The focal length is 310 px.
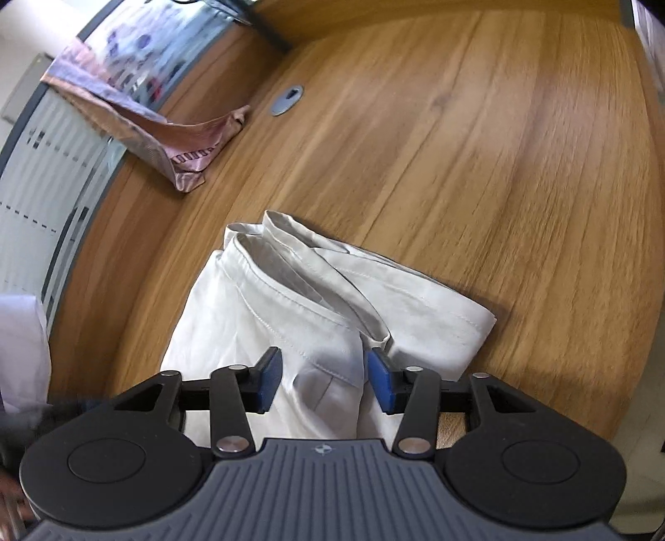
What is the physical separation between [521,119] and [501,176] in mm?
55

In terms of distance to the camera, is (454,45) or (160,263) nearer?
(454,45)

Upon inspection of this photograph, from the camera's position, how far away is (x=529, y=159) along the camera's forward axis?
0.153m

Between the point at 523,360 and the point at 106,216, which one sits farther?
the point at 106,216

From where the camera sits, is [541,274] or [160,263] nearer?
[541,274]

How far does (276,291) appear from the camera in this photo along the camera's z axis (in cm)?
15.9

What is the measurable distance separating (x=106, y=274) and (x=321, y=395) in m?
0.451

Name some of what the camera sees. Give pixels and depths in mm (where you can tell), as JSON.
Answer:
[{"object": "garment", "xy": [291, 316]}, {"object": "glass partition", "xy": [50, 158]}, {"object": "pink striped cloth", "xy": [166, 137], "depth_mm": 399}]

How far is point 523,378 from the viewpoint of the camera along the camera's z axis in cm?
11.9

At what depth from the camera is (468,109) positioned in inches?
7.64

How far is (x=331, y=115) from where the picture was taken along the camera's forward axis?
297 millimetres

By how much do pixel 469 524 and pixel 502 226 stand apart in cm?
15.8

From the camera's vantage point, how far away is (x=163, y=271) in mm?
404

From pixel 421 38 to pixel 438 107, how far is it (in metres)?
0.145

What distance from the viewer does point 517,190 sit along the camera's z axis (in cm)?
15.3

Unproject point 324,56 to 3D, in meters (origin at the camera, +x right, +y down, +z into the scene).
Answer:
(0.002, -0.331, 0.380)

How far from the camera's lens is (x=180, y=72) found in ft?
1.300

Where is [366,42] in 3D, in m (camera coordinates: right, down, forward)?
(0.058, -0.318, 0.329)
